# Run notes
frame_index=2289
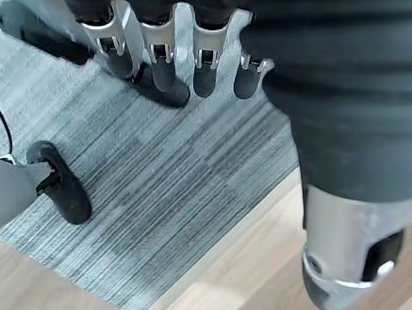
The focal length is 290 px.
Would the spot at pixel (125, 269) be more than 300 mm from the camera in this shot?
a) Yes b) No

a)

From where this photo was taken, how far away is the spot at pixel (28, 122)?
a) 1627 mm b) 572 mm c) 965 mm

b)

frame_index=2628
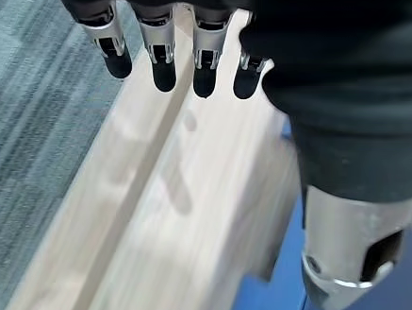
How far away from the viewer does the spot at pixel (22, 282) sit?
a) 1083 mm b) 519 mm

b)

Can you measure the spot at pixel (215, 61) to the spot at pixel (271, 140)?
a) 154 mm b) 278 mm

a)

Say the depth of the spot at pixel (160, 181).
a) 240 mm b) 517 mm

a)

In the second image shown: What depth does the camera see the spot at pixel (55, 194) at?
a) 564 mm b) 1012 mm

a)

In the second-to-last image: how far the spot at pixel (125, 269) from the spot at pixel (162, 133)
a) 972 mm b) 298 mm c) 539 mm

b)

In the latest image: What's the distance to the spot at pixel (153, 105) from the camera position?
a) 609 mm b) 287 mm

a)

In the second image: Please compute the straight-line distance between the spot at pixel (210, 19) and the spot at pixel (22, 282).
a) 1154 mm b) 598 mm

b)

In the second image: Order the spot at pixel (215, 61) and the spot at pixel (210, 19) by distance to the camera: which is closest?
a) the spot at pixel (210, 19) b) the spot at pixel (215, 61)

a)

